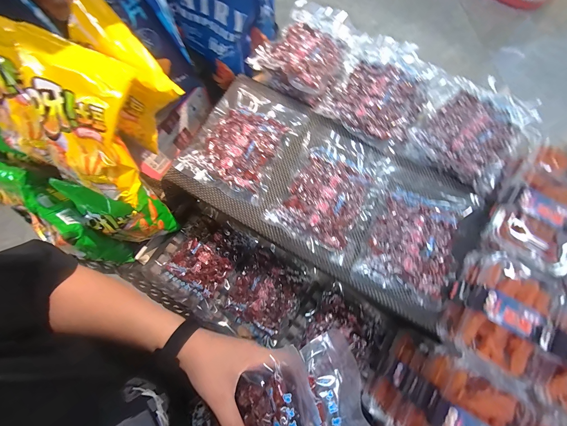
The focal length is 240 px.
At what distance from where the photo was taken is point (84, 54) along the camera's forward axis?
30.6 cm

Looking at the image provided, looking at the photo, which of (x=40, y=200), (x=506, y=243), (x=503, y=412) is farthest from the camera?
(x=40, y=200)

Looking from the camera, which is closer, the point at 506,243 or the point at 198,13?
the point at 506,243

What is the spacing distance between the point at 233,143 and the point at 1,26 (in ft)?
1.187

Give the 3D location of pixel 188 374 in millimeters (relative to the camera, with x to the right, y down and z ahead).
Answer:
(-113, 192, 291)

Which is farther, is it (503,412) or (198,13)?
(198,13)

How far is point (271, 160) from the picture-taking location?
51.9cm

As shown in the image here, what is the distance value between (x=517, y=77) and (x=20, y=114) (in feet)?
8.229

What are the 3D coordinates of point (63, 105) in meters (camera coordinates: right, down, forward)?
(-0.291, -0.142, 0.322)

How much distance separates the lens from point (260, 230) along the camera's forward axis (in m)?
0.495

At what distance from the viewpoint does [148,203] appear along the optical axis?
496mm

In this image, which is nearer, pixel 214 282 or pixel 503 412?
pixel 503 412

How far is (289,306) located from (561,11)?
8.623 feet

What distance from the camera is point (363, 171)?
1.651ft

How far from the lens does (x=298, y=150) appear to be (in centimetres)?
53.3

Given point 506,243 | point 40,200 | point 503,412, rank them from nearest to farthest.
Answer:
point 503,412, point 506,243, point 40,200

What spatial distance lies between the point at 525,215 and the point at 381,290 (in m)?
0.260

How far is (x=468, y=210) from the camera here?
0.472 m

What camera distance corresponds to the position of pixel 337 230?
1.520 ft

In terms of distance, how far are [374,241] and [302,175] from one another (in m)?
0.187

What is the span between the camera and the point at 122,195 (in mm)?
402

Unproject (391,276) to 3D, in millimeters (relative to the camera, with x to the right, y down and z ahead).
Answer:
(199, 117, 449)

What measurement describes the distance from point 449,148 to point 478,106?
122 millimetres
